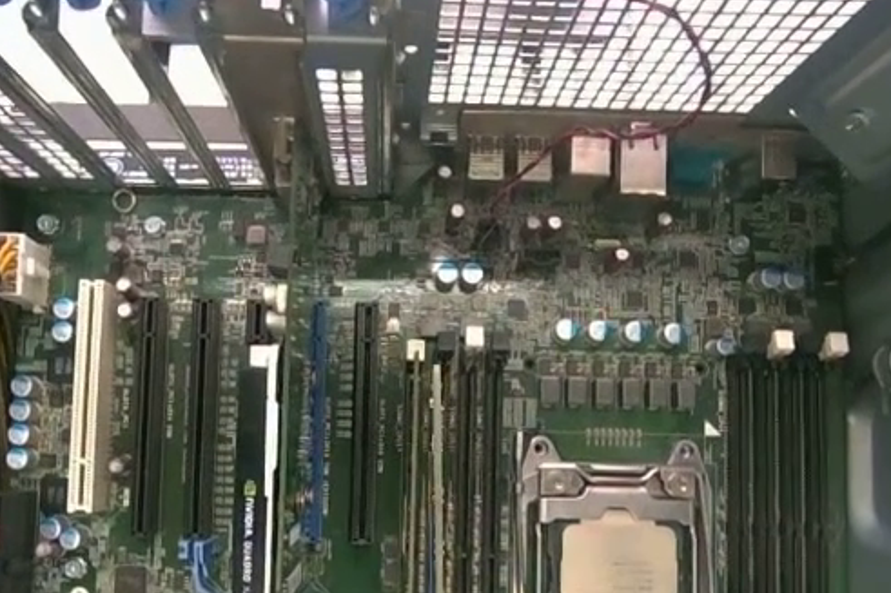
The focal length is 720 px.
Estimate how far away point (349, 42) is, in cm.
17.3
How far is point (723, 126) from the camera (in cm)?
25.3
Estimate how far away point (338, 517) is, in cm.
27.3
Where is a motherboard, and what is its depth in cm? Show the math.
Location: (458, 448)
Opposite edges: (43, 500), (841, 472)
Span in pixels = √((841 − 43)² + (500 − 472)²) = 798 px
True span ≈ 30.4 cm
Depth = focal length × true span / span in pixels = 720 × 30.4 / 798 = 27.4 cm
